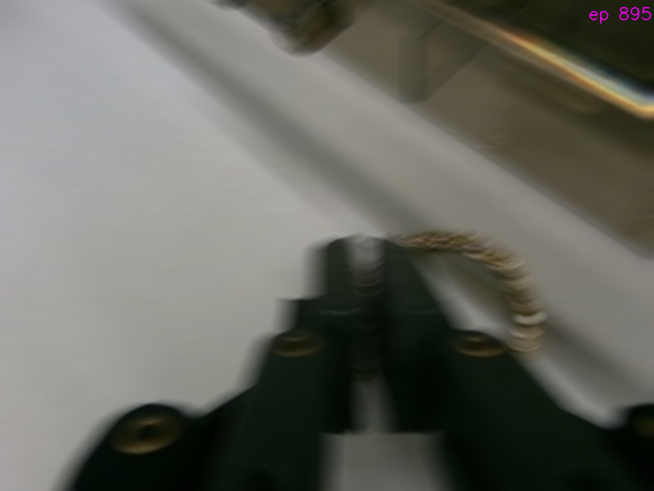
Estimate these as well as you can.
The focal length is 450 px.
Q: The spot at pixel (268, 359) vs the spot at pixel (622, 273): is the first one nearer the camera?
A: yes
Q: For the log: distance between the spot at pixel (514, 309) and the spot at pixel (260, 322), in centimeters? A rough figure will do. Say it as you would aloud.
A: six centimetres
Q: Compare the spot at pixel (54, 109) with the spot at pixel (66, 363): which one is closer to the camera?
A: the spot at pixel (66, 363)
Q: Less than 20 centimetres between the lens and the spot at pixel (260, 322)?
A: yes
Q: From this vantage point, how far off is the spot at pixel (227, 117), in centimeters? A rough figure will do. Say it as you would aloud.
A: fifteen centimetres
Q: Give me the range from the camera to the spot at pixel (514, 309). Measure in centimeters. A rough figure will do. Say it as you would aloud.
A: eleven centimetres
